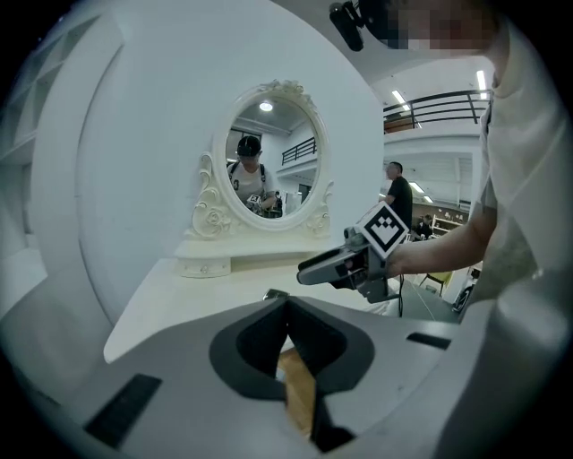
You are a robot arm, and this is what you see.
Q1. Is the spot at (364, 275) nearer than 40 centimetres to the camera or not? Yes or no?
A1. Yes

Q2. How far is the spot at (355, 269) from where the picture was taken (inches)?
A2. 8.0

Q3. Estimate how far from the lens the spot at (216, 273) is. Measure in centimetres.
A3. 41.2

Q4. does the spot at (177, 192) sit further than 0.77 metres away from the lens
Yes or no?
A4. No

